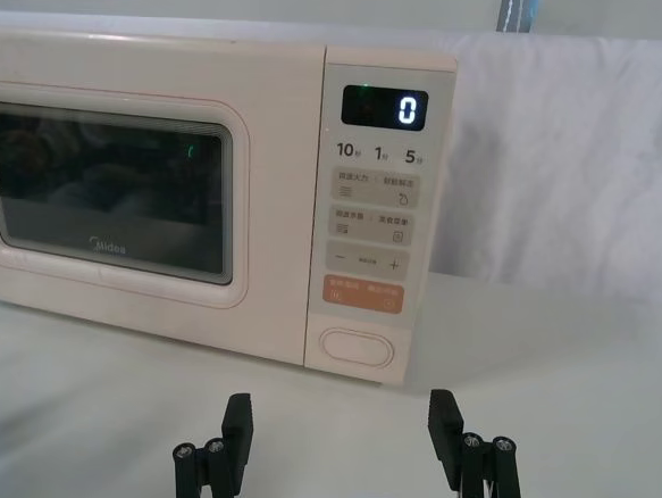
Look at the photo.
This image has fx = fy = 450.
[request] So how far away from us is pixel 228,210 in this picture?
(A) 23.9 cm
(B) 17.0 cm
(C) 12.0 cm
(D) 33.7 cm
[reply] D
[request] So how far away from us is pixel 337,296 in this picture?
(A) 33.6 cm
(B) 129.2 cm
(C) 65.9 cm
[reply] A
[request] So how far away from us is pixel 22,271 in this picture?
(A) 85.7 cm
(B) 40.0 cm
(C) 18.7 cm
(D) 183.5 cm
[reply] B
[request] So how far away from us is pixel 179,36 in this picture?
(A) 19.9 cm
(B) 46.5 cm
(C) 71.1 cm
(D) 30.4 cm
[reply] D
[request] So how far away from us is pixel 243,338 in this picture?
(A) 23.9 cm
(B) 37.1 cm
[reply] B
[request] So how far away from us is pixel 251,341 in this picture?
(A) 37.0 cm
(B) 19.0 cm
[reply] A
